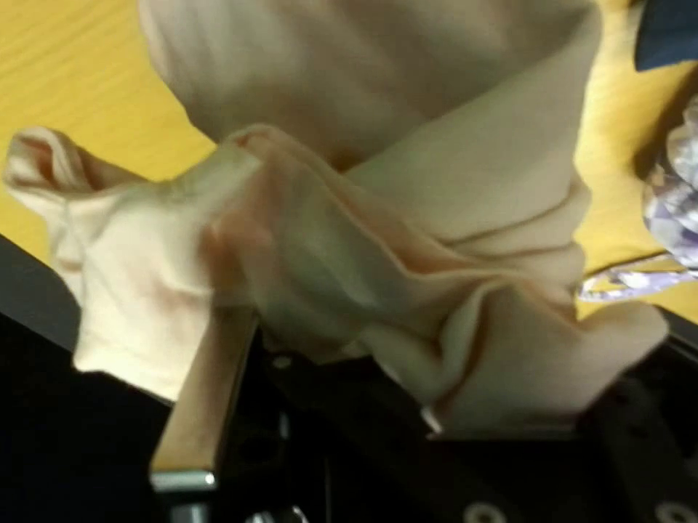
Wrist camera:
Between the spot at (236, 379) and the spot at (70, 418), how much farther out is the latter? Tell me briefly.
Estimated 193.5 cm.
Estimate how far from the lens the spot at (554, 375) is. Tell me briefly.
Looks like 9.2 cm.
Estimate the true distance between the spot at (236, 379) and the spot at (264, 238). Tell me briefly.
Somewhere around 3.4 cm.
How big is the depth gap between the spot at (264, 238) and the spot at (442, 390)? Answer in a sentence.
It's 2.1 cm deeper.
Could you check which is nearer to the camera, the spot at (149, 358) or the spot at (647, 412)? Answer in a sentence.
I'd say the spot at (647, 412).
